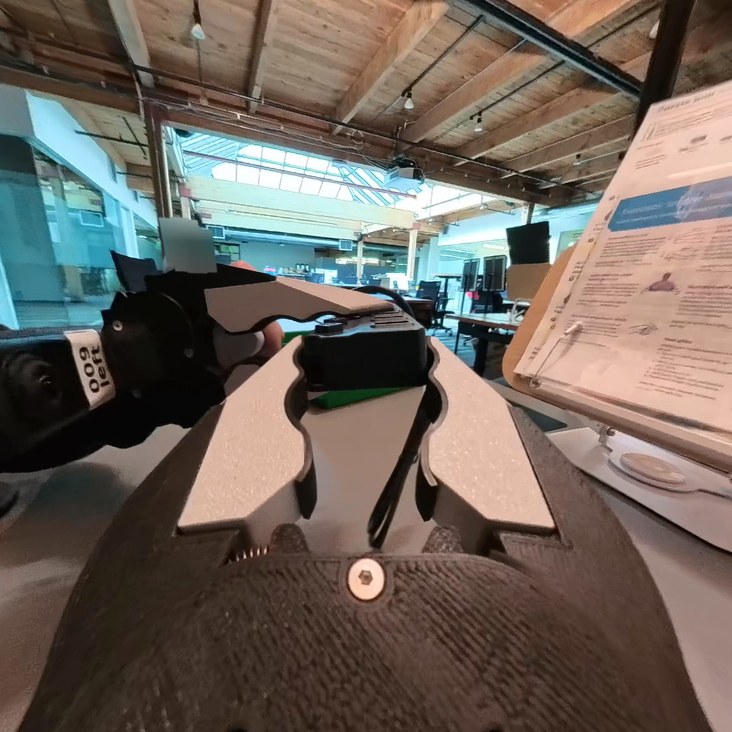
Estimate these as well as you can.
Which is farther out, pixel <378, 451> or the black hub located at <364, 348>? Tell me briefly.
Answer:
Pixel <378, 451>, by depth.
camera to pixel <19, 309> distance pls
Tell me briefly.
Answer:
Maybe 4.13 m.
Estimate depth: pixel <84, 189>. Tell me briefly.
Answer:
Roughly 4.88 m from the viewpoint.
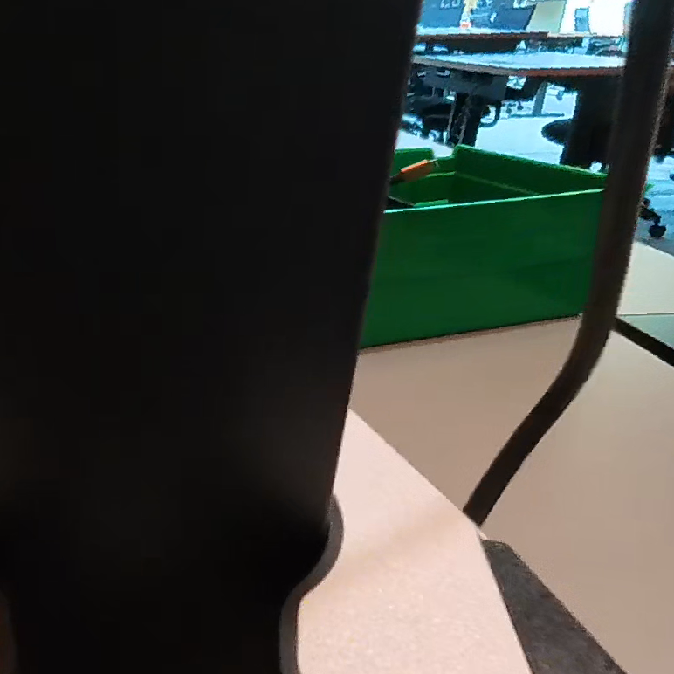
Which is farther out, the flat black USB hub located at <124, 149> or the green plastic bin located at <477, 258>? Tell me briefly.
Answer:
The green plastic bin, by depth.
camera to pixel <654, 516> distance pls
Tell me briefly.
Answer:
Maybe 0.39 m.
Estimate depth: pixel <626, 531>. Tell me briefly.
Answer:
Roughly 0.37 m from the viewpoint.
